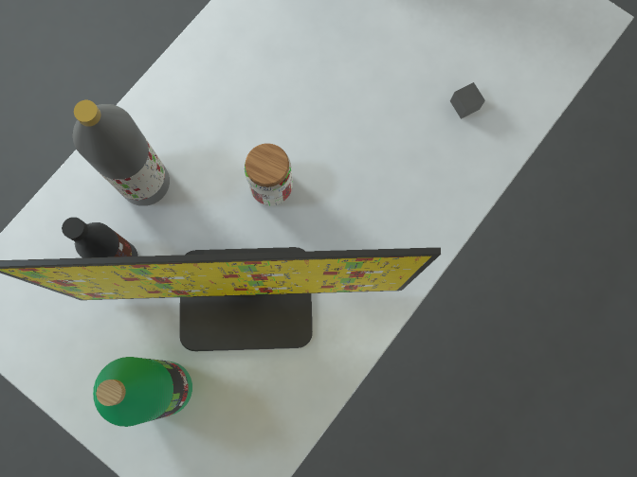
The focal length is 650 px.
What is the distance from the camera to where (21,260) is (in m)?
0.714

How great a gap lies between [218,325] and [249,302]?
0.063 m

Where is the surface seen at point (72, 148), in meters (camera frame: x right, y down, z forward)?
(-0.719, -0.264, 1.896)

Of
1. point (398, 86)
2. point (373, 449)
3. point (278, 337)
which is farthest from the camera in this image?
point (373, 449)

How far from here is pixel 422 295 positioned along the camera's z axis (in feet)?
3.622

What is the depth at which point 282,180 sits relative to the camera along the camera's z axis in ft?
3.367

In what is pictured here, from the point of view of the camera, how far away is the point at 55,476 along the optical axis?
1.707 m

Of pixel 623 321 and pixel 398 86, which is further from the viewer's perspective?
pixel 623 321

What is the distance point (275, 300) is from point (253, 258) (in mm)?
379

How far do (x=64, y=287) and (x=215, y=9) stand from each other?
61.5cm

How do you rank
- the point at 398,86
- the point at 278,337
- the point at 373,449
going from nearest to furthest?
1. the point at 278,337
2. the point at 398,86
3. the point at 373,449

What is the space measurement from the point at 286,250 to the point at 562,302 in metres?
1.039

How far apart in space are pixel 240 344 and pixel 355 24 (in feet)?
2.036

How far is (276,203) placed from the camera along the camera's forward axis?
1119 mm

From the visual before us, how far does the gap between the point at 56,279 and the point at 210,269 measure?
0.202 m

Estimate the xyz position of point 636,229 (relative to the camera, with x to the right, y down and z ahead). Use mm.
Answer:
(906, -26, 1873)

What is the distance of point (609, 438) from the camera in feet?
5.744

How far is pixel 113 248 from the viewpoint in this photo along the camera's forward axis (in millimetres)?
973

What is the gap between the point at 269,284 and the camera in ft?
2.974

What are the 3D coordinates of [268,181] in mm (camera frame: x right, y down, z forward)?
(-78, -89, 1015)

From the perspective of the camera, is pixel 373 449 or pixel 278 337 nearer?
pixel 278 337

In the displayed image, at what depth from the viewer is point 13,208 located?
6.088 ft
